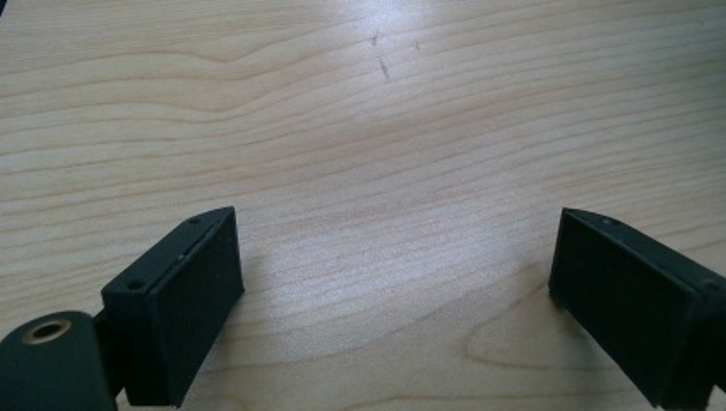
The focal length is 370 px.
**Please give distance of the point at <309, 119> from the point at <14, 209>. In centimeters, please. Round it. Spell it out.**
ten centimetres

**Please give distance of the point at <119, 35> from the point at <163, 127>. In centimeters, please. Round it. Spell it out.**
six centimetres

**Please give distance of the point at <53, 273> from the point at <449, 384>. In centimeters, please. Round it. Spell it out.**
eleven centimetres

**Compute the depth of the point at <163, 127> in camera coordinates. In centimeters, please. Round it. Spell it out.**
thirteen centimetres

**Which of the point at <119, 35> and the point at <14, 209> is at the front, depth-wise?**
the point at <14, 209>

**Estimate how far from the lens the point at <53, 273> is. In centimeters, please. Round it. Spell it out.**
eleven centimetres

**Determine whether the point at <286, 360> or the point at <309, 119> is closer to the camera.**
the point at <286, 360>

